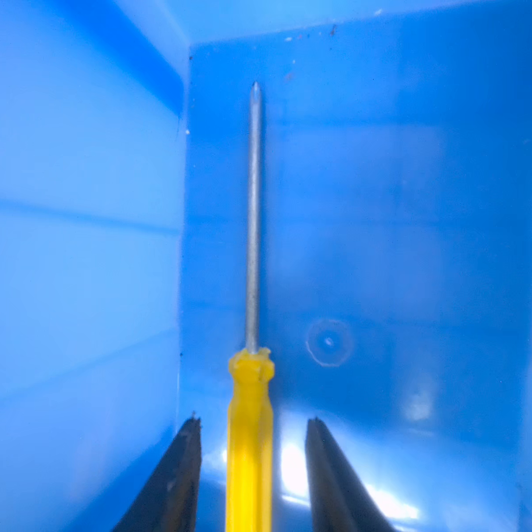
how far to the screwdriver at pixel [254, 275] from gripper tips in each direction
(Unit: centimeters) left by 0.0, up by 3.1, forward by 4.2
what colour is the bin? Blue.
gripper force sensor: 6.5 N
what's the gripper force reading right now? The gripper force reads 6.5 N.
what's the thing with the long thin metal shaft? It's a screwdriver.
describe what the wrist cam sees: A yellow-handled screwdriver lies in a blue plastic bin, with two dark gripper fingers at the bottom edge of the view.
